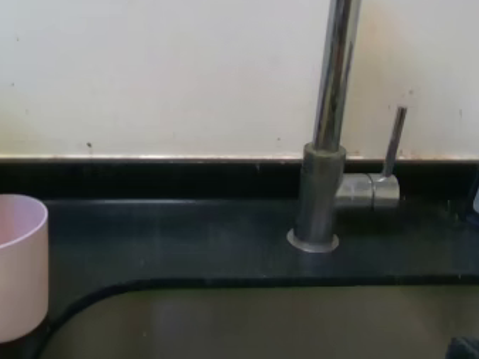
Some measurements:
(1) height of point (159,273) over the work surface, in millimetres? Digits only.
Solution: 0
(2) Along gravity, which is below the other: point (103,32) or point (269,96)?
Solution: point (269,96)
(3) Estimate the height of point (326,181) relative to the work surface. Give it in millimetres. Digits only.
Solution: 67
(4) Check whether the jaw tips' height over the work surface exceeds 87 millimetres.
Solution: yep
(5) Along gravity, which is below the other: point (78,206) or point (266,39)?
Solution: point (78,206)
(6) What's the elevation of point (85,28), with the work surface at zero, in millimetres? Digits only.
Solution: 174
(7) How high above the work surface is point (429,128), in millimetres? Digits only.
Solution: 77
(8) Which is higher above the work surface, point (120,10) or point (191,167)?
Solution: point (120,10)
